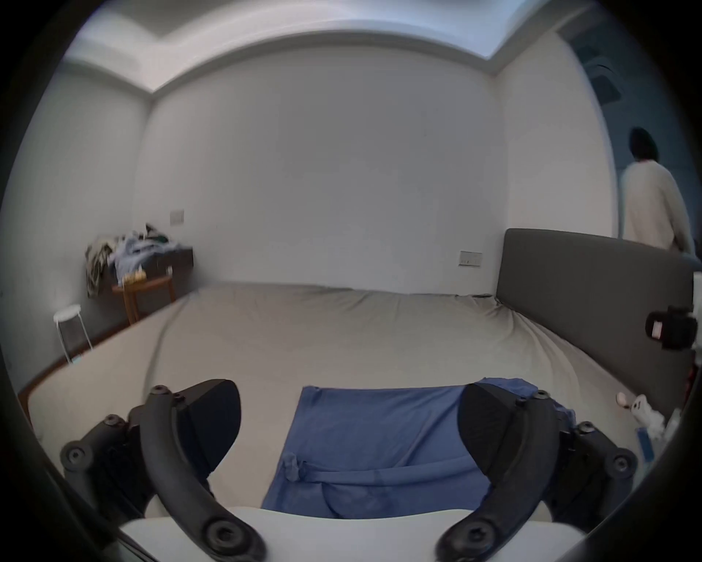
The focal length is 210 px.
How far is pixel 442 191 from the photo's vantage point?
1.148m

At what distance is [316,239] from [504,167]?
4.659 feet

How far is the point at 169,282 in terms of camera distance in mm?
990

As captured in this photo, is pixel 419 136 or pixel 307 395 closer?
pixel 307 395

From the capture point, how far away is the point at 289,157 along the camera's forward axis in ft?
3.693

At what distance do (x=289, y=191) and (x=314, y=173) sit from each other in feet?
0.622

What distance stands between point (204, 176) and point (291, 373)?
4.948ft

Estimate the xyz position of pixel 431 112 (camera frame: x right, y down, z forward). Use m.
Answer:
(0.531, -1.124, 1.012)

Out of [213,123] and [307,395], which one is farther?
[213,123]

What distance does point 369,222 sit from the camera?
47.76 inches

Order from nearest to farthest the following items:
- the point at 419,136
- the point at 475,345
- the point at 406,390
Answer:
the point at 406,390 < the point at 475,345 < the point at 419,136

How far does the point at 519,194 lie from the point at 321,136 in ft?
4.429

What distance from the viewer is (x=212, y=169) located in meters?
1.140

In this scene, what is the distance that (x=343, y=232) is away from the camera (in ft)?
4.045

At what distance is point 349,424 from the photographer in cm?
36.1

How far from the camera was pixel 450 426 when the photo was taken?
340 millimetres

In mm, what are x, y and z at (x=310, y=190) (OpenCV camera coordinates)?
(-249, -556, 1177)

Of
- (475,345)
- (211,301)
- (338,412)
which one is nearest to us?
(338,412)

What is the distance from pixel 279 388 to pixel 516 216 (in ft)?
5.226

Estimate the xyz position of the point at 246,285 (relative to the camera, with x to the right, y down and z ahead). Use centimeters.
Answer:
(-68.0, 2.2, 124.5)

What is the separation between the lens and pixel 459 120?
1.010 m

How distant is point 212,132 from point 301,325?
156.0cm

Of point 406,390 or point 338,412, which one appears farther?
point 406,390
